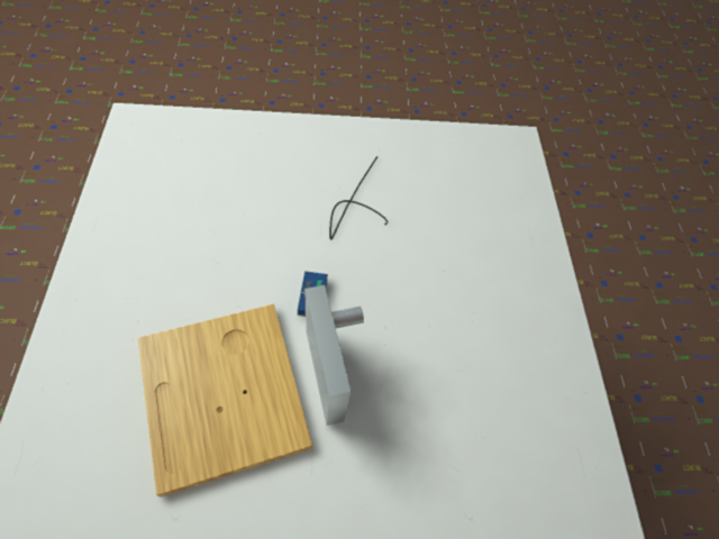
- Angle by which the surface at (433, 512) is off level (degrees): 0
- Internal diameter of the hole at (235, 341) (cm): 3
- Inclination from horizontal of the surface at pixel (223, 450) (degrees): 0
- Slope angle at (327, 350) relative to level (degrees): 0
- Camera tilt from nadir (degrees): 31
